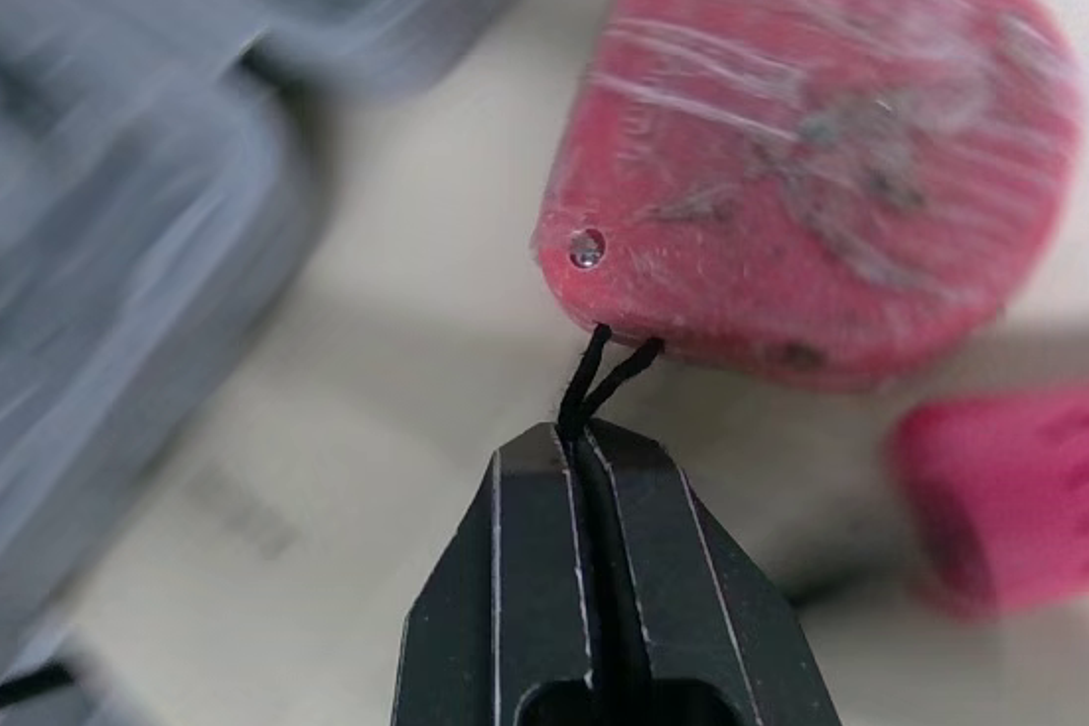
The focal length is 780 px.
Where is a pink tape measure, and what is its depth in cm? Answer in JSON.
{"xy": [809, 184], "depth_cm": 8.5}
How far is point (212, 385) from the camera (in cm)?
12.0
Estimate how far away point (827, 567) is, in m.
0.09
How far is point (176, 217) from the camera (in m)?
0.11
